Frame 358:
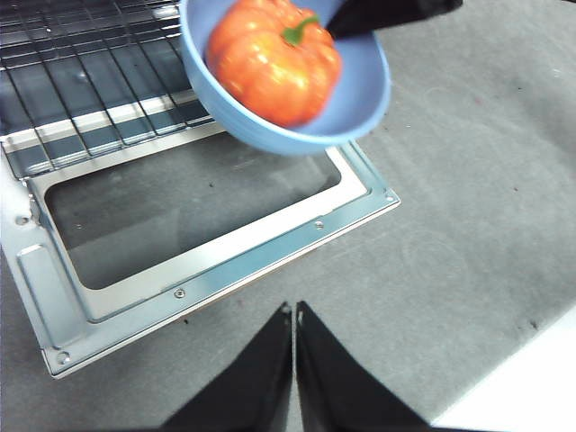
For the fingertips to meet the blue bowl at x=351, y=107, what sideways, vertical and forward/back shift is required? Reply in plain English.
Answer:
In the tool frame, the blue bowl at x=351, y=107 is offset from the fingertips by 39 millimeters right, 42 millimeters up and 194 millimeters forward.
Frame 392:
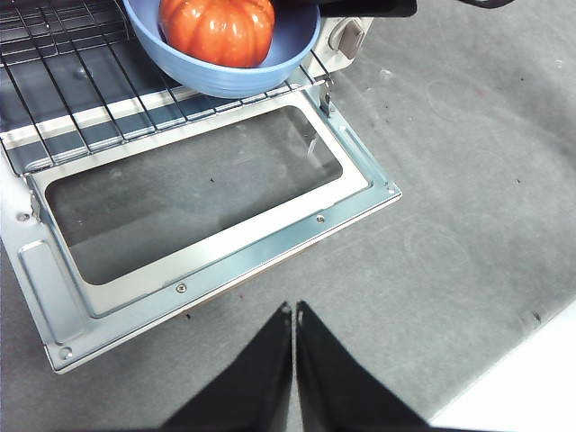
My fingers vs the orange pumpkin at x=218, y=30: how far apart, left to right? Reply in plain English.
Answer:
Relative to the jaws, the side-to-side position of the orange pumpkin at x=218, y=30 is 52 millimeters left.
